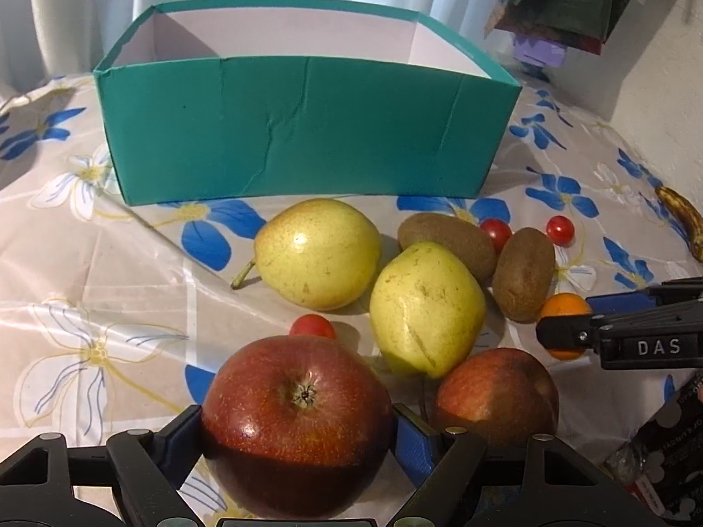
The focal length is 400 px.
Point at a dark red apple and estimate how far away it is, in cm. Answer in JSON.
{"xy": [295, 411], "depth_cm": 11.4}
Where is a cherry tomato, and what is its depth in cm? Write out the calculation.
Position in the image: (310, 324)
Opposite edges: (293, 323), (333, 327)
Apparent size = sqrt((333 - 293)^2 + (327 - 323)^2) = 40 px
Real size ≈ 2.0 cm
Distance from the camera = focal length * real size / apparent size = 400 * 2.0 / 40 = 20.0 cm
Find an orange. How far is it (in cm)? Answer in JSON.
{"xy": [560, 305], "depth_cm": 20.9}
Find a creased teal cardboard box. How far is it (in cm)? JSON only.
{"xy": [253, 96], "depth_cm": 21.9}
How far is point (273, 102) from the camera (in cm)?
22.4
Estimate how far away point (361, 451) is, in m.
0.114
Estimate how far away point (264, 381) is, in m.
0.120
